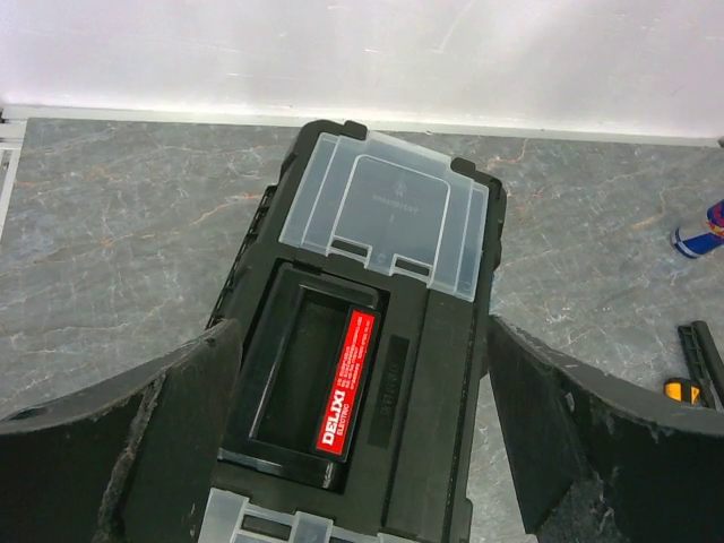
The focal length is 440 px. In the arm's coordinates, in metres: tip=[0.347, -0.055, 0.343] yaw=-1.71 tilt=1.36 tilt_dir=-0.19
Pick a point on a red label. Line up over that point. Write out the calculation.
Red label: pixel (337, 415)
Spot straight below the gripper: (323, 407)
Gap right in the picture ≈ 0.009 m
Gap up in the picture ≈ -0.005 m
Picture right, in the arm's axes = (cos(yaw), sin(yaw)) = (cos(-1.71), sin(-1.71)) = (-0.139, -0.990)
Picture up, in the arm's axes = (-sin(yaw), cos(yaw)) = (0.990, -0.139)
Move = gap right · picture right + gap up · picture up = 0.009 · (-0.139, -0.990) + (-0.005) · (0.990, -0.139) = (-0.006, -0.008) m
Target = tip + move = (0.347, -0.055) + (-0.006, -0.008) = (0.341, -0.063) m
Length of the move = √((-0.006)² + (-0.008)²) = 0.010 m
Already lined up (within 0.02 m)? 0.010 < 0.02, so yes
